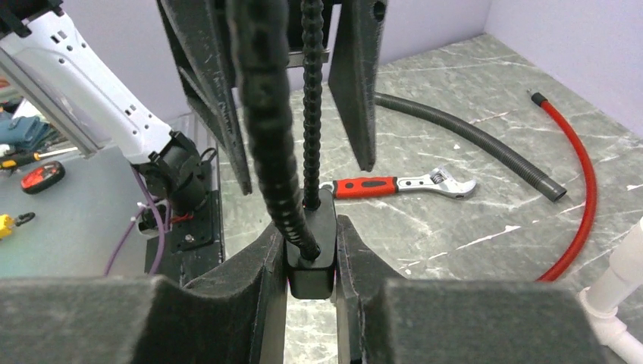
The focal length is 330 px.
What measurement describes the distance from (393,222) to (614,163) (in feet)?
1.191

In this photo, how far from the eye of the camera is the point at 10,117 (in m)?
1.032

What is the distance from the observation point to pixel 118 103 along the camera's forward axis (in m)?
0.427

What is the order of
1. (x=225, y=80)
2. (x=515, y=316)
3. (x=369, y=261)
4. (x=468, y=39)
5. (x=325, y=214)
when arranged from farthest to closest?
(x=468, y=39) → (x=225, y=80) → (x=325, y=214) → (x=369, y=261) → (x=515, y=316)

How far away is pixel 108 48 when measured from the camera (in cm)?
64.9

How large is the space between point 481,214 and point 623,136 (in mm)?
296

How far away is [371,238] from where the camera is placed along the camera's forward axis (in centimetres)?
49.8

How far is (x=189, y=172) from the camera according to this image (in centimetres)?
52.0

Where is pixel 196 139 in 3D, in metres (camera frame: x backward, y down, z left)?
(-0.728, -0.092, 0.290)

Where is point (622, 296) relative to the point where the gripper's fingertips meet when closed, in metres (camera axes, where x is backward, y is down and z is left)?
(-0.163, 0.093, -0.288)

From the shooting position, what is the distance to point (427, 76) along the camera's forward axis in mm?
741

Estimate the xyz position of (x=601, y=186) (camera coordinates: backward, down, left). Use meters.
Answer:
(-0.491, 0.010, -0.414)

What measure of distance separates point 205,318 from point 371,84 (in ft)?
0.475

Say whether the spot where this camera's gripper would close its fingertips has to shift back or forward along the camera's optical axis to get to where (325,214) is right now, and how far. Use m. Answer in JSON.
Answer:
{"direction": "back", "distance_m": 0.029}

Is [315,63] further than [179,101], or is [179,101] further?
[179,101]

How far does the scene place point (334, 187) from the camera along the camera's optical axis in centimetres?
55.9

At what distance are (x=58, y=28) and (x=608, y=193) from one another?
755 millimetres

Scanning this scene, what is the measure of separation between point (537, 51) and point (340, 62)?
70.8 centimetres

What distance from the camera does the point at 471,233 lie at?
478 millimetres

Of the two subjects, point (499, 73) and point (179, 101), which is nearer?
point (499, 73)

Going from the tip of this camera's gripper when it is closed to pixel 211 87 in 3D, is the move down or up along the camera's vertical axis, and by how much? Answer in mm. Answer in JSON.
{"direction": "up", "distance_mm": 60}

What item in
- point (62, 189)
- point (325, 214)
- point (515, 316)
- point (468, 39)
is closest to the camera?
point (515, 316)

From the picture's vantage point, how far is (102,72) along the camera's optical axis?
1.351 ft

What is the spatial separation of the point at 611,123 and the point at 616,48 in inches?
4.92

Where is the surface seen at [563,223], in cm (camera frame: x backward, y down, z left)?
(-46.4, 6.1, -33.5)

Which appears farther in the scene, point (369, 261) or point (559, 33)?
point (559, 33)

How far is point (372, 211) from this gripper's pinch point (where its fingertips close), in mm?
391
